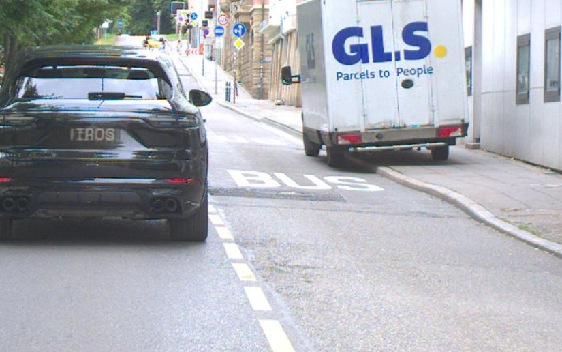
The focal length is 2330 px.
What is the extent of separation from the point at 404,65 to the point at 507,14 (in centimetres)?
553

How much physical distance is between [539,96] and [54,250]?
19.2m

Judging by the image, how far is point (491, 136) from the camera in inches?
1707

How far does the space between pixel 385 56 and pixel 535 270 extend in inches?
652

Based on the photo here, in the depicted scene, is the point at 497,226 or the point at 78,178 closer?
the point at 78,178

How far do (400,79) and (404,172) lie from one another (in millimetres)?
2877

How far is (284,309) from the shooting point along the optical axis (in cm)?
1509

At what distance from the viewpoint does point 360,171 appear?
38.0 meters

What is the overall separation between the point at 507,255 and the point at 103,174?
5235 mm

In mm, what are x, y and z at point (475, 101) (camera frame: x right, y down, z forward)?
(3027, -1151, 36651)

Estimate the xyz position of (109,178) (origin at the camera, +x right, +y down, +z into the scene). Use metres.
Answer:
(-1.35, 0.02, 18.30)

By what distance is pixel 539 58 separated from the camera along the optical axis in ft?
125

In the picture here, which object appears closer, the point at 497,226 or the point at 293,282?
the point at 293,282

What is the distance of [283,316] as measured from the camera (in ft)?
47.9

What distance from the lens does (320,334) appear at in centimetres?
1360

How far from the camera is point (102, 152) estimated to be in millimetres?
18367

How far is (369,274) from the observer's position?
18.2m

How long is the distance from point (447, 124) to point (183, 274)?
19446 mm

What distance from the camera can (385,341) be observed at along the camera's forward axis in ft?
44.1

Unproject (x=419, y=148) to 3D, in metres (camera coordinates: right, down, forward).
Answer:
(2.17, -0.44, 36.71)
